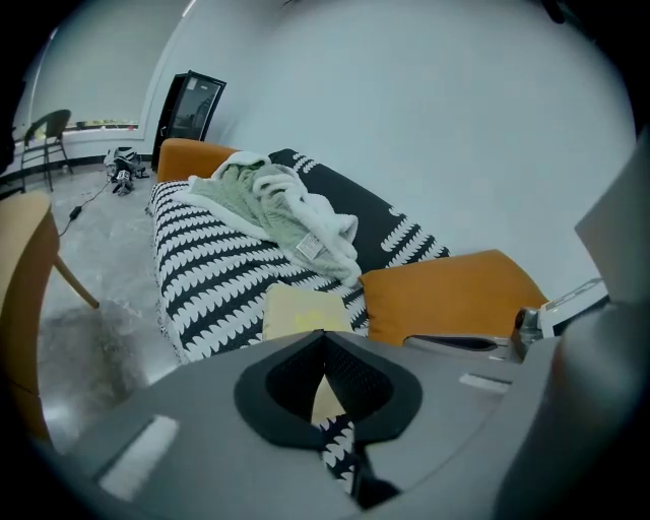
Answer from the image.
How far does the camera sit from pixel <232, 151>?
23.9 inches
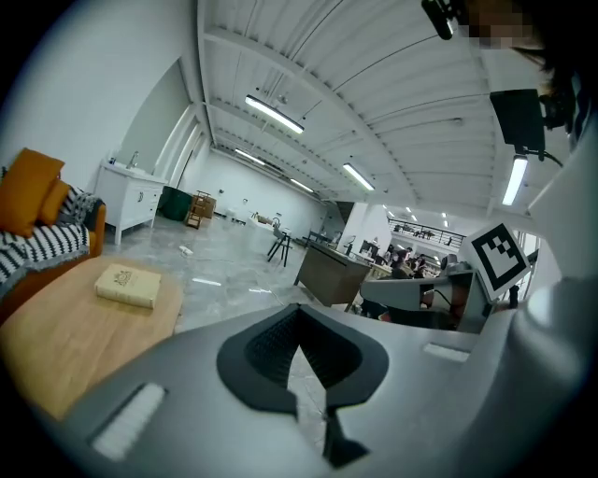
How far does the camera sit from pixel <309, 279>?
73.1 inches
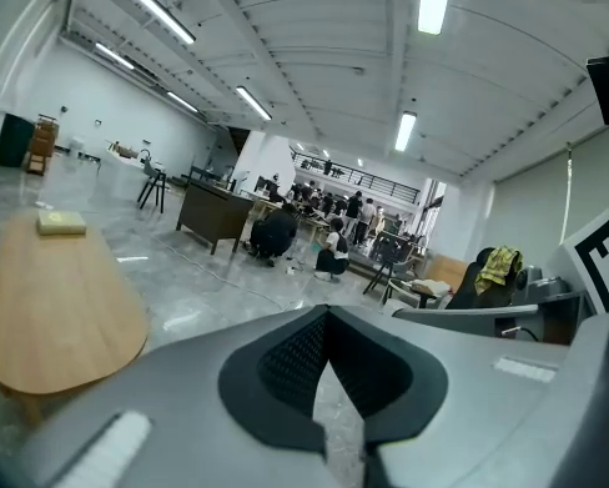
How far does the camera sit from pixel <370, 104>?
91.2 inches
